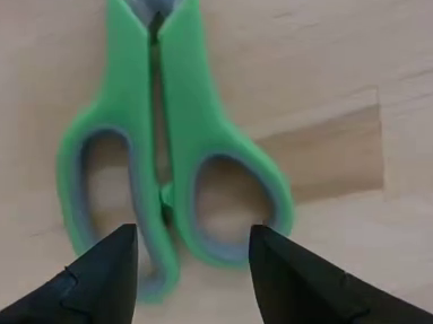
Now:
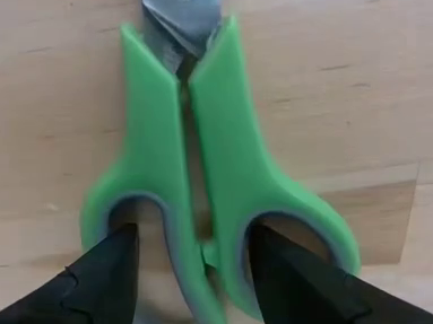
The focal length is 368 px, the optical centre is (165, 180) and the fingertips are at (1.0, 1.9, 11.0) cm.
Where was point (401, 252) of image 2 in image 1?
[383, 176]
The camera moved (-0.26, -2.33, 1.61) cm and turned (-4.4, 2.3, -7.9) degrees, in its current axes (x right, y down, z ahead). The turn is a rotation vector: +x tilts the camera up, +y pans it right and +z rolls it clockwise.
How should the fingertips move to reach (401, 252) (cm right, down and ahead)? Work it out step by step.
Match in image 1: (383, 176)
Lens distortion: small
Without the rotation = (383, 176) rotated by (4.4, -2.3, 7.9) degrees = (364, 177)
Shift in y = 177 - 252 = -75 px
Pixels from centre = 177 - 180 = -3 px
Depth = (focal length · move down - pixels from centre · move ahead) / shift = (368 · (-2.33) - (-3) · 1.61) / (-75) = (-857.44 - (-4.83)) / (-75) = -852.61 / (-75) = 11.4 cm
Right of the camera = (x - centre x) · depth / focal length = (401 - 165) · 11.4 / 368 = 7.3 cm
Down from the camera = (y - centre y) · depth / focal length = (252 - 180) · 11.4 / 368 = 2.2 cm
From the fingertips = (right, down, depth) - fingertips = (7.3, 2.2, 11.4) - (1.0, 1.9, 11.0) = (6.3, 0.3, 0.4) cm
Between the fingers? no
